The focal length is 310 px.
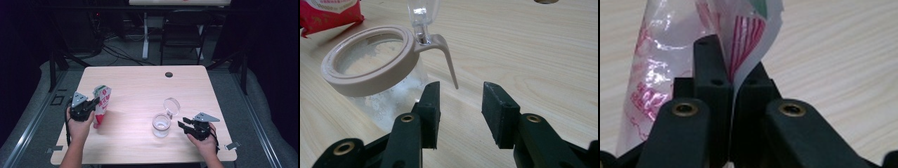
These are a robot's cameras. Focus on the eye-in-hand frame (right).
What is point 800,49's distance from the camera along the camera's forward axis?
356 mm

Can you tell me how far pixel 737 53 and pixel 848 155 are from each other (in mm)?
41

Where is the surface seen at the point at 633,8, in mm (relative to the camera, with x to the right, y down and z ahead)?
(-145, -96, 373)

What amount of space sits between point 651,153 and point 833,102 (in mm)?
270

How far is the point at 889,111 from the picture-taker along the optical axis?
1.028 ft

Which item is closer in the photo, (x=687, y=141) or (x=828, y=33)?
(x=687, y=141)

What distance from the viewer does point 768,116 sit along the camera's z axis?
77mm

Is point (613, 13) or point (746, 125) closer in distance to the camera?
point (746, 125)

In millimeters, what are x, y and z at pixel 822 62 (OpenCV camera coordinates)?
(76, -23, 346)

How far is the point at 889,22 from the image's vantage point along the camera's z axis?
1.335 feet

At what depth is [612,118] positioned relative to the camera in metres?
0.268

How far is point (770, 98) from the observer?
8.6 centimetres

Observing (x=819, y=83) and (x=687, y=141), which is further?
(x=819, y=83)

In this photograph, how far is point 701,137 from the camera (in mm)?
66

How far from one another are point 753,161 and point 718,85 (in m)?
0.024

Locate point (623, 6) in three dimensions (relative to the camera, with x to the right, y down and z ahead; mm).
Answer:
(-159, -98, 373)

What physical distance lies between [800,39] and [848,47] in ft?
0.170

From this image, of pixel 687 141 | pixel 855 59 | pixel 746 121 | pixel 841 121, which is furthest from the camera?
pixel 855 59

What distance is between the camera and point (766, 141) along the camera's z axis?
8.0 cm

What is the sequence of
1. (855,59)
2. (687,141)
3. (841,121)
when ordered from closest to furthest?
(687,141) < (841,121) < (855,59)

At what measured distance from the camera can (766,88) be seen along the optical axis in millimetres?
85

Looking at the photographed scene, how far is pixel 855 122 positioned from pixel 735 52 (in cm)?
23.5
